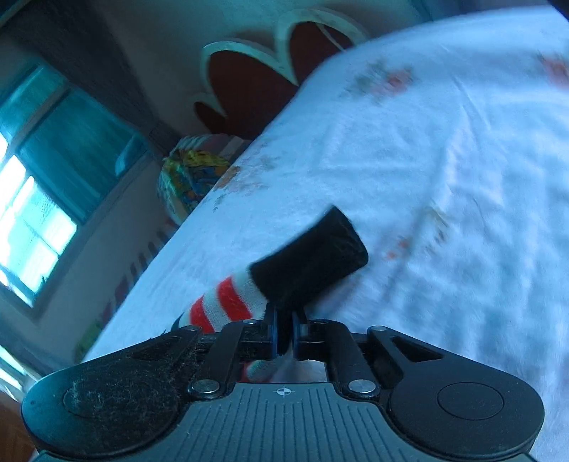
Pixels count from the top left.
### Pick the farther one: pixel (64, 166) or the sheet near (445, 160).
pixel (64, 166)

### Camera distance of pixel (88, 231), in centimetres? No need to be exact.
145 centimetres

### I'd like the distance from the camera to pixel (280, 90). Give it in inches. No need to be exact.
38 inches

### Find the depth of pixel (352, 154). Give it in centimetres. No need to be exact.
23 centimetres

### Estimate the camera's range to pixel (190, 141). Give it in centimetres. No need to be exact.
119 centimetres

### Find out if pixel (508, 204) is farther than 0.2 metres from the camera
nope

